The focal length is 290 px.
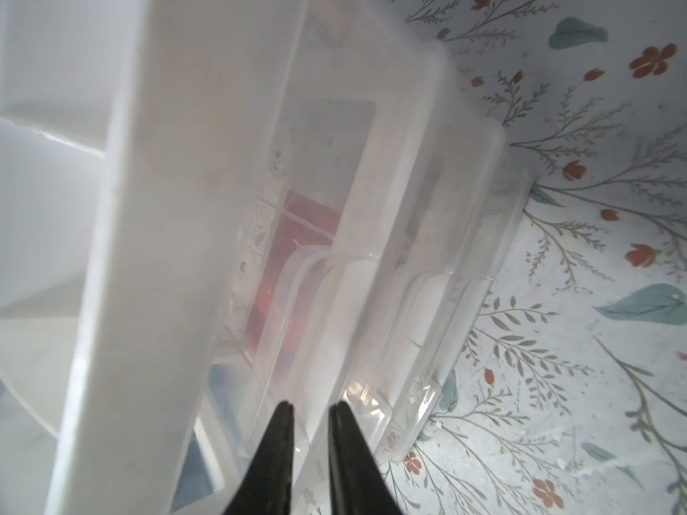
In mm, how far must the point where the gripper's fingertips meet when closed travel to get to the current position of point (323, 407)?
29

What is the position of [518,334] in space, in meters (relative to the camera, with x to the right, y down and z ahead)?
(0.113, 0.047, 0.203)

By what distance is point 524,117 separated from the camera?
0.213m

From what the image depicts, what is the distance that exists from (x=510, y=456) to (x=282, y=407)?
0.603 ft

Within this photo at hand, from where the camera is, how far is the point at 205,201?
60mm

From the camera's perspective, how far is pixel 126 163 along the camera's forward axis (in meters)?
0.049

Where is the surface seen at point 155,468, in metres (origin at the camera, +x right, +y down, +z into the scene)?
(-0.053, 0.055, 0.076)

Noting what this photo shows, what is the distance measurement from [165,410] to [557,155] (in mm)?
243

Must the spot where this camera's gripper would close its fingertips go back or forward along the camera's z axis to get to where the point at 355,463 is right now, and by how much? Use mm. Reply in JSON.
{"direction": "back", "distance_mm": 27}

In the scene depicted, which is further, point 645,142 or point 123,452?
point 645,142

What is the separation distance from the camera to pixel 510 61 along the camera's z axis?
22.3cm

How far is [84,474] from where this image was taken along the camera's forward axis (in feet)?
0.210

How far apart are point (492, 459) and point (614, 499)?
2.23 inches

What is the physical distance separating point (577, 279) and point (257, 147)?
203 millimetres

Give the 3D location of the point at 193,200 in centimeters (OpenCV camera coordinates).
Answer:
(-3.2, -1.1, 5.8)

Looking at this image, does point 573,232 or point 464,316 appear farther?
point 464,316

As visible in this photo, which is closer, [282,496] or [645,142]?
[282,496]

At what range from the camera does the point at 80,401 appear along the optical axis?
0.192 feet

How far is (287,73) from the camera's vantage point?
6.3cm

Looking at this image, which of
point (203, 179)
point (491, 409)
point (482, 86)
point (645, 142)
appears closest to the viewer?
point (203, 179)

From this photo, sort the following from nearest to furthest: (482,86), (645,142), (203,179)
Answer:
(203,179)
(645,142)
(482,86)

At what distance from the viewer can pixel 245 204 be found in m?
0.066

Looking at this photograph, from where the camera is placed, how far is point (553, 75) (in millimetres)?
205

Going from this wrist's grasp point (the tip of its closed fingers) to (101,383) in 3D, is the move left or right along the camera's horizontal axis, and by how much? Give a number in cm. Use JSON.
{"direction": "left", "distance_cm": 4.5}

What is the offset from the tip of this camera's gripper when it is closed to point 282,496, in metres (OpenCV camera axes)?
(-0.005, 0.001, -0.031)

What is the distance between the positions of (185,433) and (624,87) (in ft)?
0.881

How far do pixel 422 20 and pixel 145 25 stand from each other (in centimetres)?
30.7
